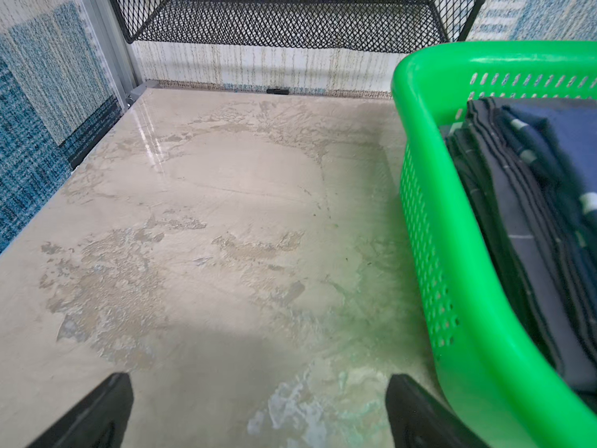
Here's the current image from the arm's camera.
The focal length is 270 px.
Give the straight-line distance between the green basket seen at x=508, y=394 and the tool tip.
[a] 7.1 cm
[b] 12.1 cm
[a] 7.1 cm
